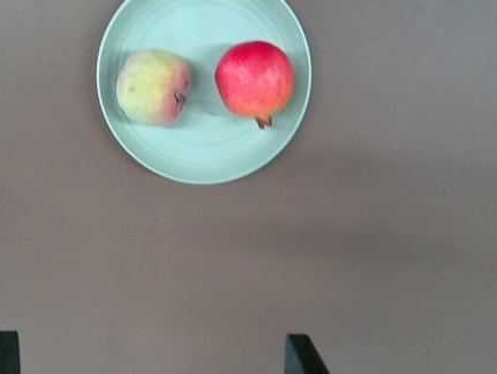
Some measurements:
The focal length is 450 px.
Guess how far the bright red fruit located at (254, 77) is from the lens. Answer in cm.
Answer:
43.3 cm
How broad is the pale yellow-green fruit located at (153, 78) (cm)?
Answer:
7.2 cm
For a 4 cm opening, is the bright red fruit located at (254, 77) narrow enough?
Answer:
no
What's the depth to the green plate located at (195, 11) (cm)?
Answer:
47.5 cm
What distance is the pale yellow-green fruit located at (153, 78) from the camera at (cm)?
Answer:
43.9 cm
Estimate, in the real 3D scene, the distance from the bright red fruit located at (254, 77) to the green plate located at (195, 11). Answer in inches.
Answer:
4.2 in
